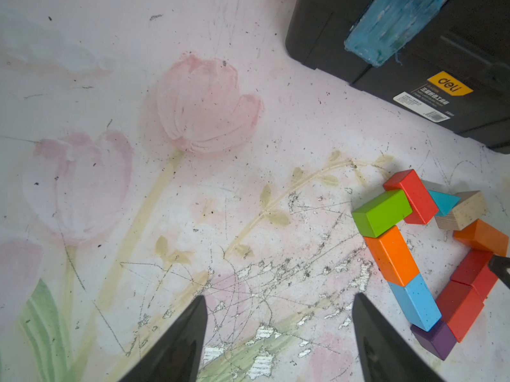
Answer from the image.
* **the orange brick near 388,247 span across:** 3.9 centimetres.
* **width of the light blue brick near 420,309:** 3.7 centimetres.
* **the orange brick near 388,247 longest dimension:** 6.0 centimetres.
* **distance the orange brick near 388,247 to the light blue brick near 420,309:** 7.8 centimetres.
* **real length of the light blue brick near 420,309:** 5.7 centimetres.
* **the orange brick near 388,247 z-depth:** 24.5 centimetres.
